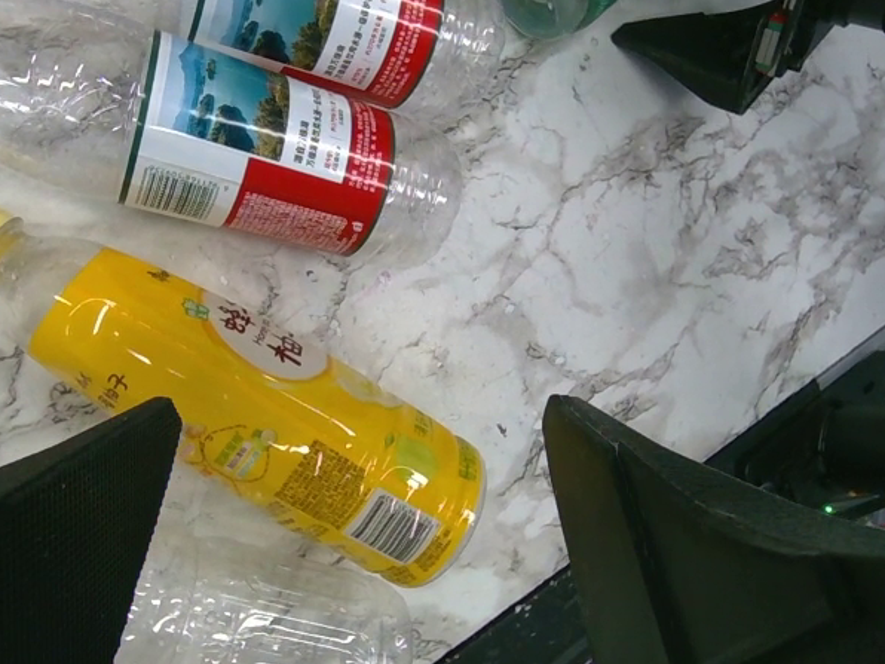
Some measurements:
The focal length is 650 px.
(1) How should I move, left or right, to get my gripper in line with the yellow-filled bottle @ <325, 450>?
Solution: left
(2) In the direction the gripper is pointing, how far off is the yellow-filled bottle @ <325, 450> (inches)? Just the number.
Solution: 1.3
